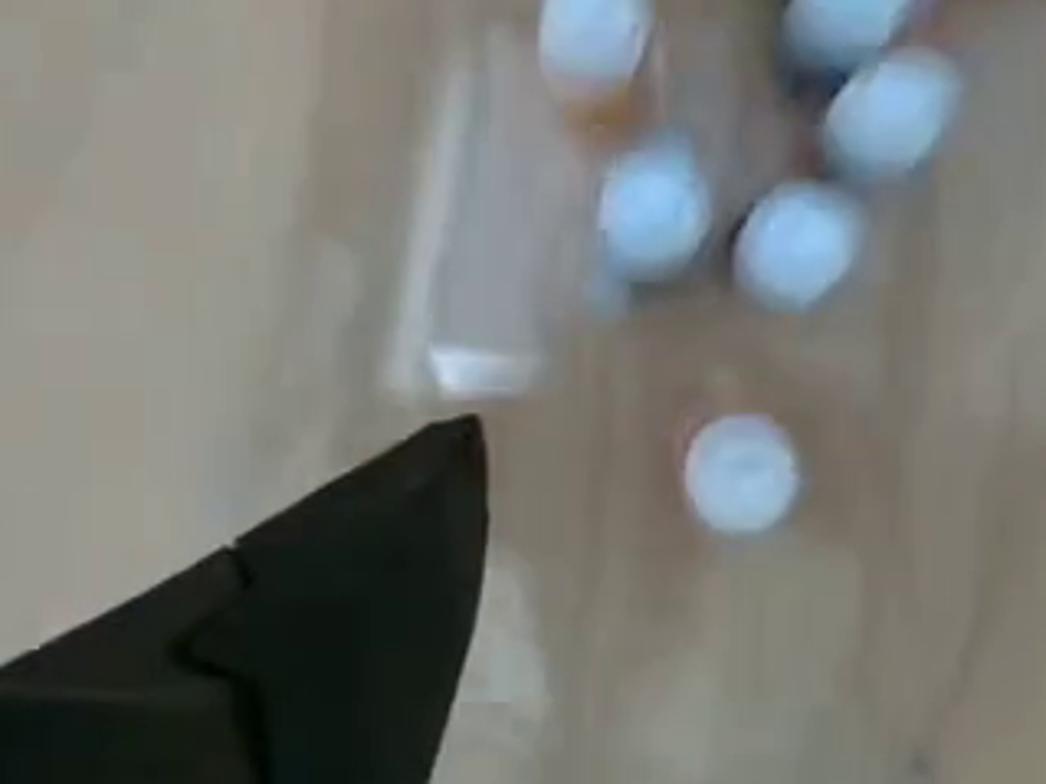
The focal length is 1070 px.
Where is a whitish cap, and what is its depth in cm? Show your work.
Pixel: (739, 460)
Edge pixels: (741, 414), (741, 533)
Size in the image = 533 - 414 = 119 px
Physical size: about 1.9 cm
Depth = focal length * physical size / size in the image = 1070 * 1.9 / 119 = 17.1 cm
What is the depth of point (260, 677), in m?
0.060
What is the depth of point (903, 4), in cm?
16.6
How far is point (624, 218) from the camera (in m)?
0.176
